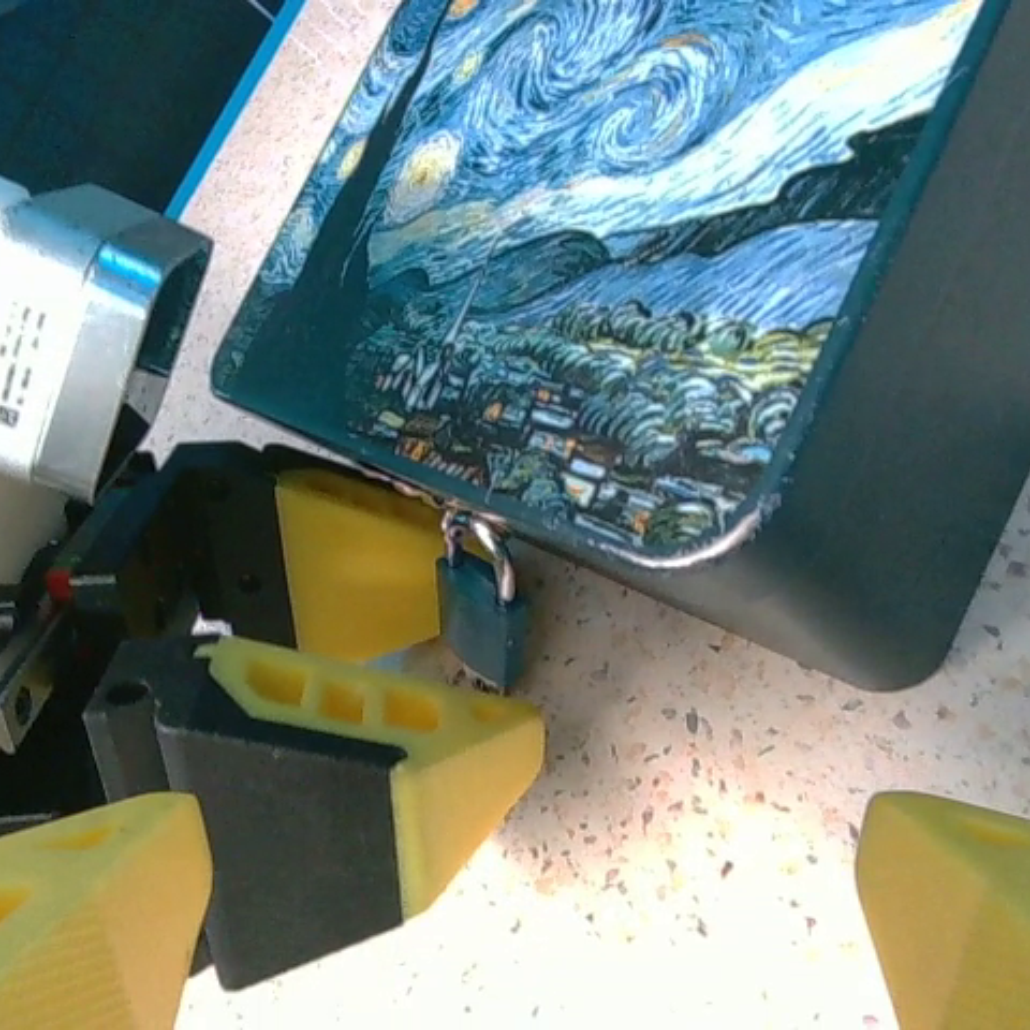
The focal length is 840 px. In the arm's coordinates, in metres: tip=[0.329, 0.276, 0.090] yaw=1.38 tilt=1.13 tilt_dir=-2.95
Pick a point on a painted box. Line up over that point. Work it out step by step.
Painted box: pixel (713, 295)
Going straight down, the gripper lands at: (816, 901)
Gap right in the image: about 0.030 m, after correcting for the viewing angle (in raw pixels, the point is left of the landing spot)
Gap up in the image: about 0.065 m
Image right, in the arm's axes = (cos(yaw), sin(yaw)) = (cos(1.38), sin(1.38)) = (0.190, 0.982)
Image up, in the arm's axes = (-sin(yaw), cos(yaw)) = (-0.982, 0.190)
Move = gap right * image right + gap up * image up = 0.030 * (0.190, 0.982) + 0.065 * (-0.982, 0.190) = (-0.058, 0.042) m
New position = tip + move = (0.329, 0.276) + (-0.058, 0.042) = (0.271, 0.318) m
Length of the move = sqrt((-0.058)^2 + 0.042^2) = 0.072 m
Lined up to begin with (within 0.02 m)? 0.072 >= 0.02, so no
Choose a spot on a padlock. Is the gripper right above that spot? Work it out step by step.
Padlock: pixel (483, 610)
Going straight down, the gripper lands at: (816, 901)
Gap right in the image: about -0.056 m
Gap up in the image: about 0.065 m
Image right, in the arm's axes = (cos(yaw), sin(yaw)) = (cos(1.38), sin(1.38)) = (0.190, 0.982)
Image up, in the arm's axes = (-sin(yaw), cos(yaw)) = (-0.982, 0.190)
Move = gap right * image right + gap up * image up = -0.056 * (0.190, 0.982) + 0.065 * (-0.982, 0.190) = (-0.074, -0.043) m
New position = tip + move = (0.329, 0.276) + (-0.074, -0.043) = (0.255, 0.233) m
Length of the move = sqrt((-0.074)^2 + (-0.043)^2) = 0.086 m
Lined up (within 0.02 m)? 0.086 >= 0.02, so no
